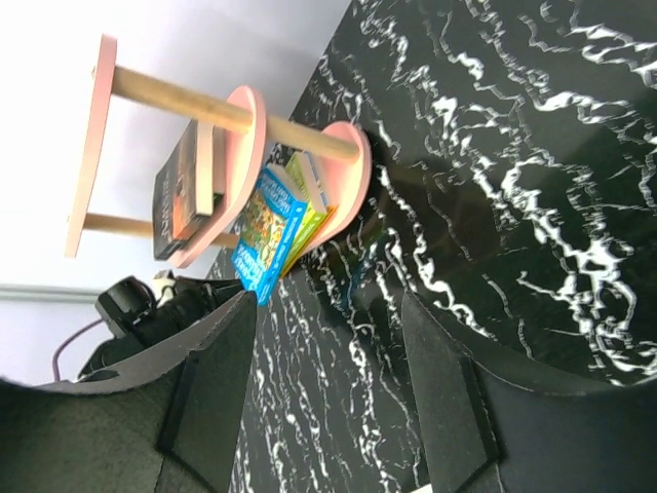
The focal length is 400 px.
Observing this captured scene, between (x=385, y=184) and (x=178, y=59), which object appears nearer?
(x=385, y=184)

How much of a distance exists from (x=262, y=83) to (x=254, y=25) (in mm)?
109

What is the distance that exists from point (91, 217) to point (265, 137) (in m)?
0.374

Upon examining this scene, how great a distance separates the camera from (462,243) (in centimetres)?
44.5

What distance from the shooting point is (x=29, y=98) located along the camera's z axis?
0.663m

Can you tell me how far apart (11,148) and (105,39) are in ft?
1.527

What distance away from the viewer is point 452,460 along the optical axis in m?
0.089

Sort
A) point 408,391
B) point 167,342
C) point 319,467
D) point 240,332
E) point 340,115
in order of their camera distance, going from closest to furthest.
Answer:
point 167,342, point 240,332, point 408,391, point 319,467, point 340,115

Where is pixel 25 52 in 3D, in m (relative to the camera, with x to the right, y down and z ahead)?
(-0.473, -0.305, 0.612)

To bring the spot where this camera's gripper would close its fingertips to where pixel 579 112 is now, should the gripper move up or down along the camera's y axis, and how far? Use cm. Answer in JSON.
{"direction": "up", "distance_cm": 14.4}

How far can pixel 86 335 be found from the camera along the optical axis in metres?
1.001

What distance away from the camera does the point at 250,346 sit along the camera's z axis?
14.3cm

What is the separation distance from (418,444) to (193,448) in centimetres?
43.8

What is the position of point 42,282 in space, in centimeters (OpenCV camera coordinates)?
(-72.2, 8.0, 99.0)

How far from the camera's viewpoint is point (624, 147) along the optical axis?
0.325 metres

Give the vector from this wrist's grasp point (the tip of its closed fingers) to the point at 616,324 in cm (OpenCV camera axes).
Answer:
(22.7, 3.9, 16.5)

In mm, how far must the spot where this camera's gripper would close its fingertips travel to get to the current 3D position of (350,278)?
458

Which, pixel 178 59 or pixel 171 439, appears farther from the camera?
pixel 178 59

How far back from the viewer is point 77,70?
65.2cm

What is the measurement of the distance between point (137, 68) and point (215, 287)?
398mm

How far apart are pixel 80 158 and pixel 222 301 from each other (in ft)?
1.126

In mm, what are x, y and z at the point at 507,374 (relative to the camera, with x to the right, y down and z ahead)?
(33, 23, 75)

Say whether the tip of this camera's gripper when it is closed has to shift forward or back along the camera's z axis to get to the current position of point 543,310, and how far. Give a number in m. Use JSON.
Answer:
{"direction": "forward", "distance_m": 0.213}

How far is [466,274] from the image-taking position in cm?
43.7

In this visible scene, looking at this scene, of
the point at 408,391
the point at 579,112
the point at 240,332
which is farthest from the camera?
the point at 408,391

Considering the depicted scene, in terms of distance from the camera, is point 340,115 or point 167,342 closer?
point 167,342

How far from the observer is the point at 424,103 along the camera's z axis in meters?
0.522
